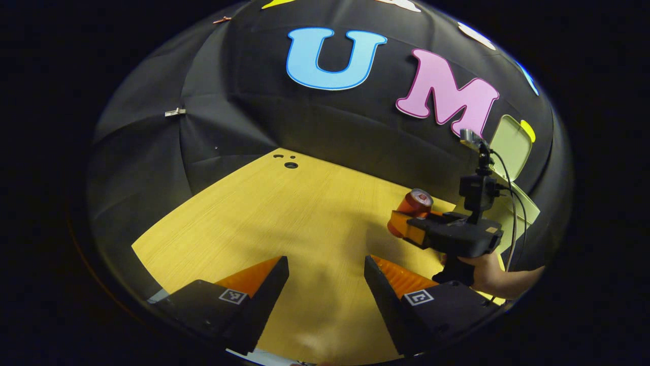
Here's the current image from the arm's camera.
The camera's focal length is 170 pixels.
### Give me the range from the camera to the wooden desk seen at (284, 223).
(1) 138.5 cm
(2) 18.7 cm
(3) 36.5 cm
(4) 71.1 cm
3

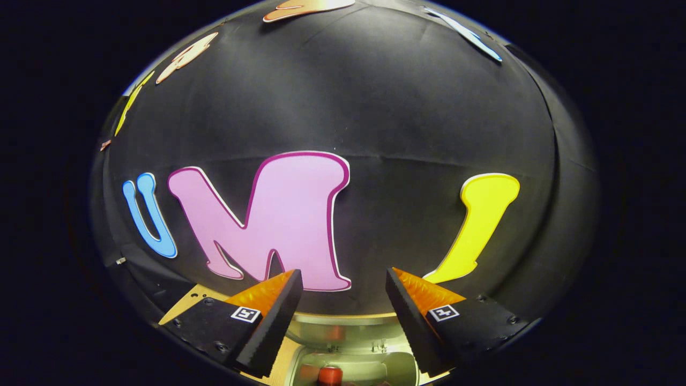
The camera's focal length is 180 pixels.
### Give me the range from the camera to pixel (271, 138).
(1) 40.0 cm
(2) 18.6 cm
2

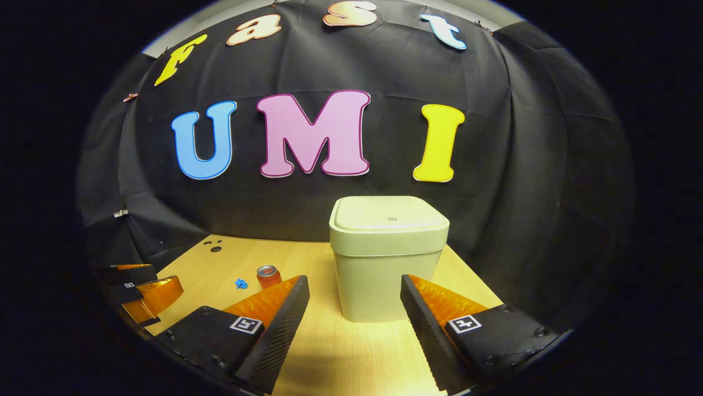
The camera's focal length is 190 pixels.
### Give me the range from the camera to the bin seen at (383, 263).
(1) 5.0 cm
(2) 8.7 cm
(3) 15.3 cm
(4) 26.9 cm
4

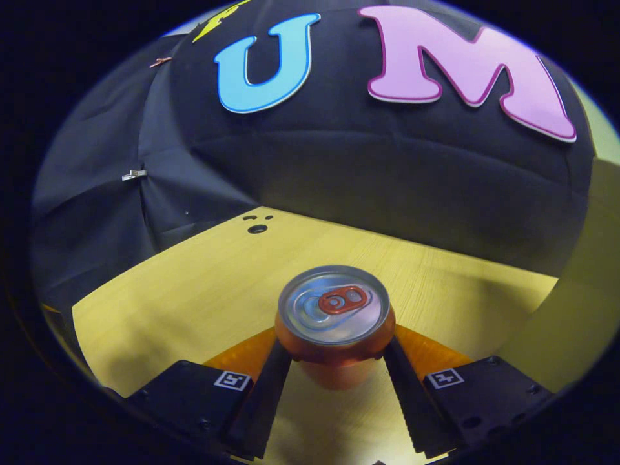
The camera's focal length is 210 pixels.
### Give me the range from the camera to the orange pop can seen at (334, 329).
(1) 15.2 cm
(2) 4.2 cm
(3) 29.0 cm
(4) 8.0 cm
4

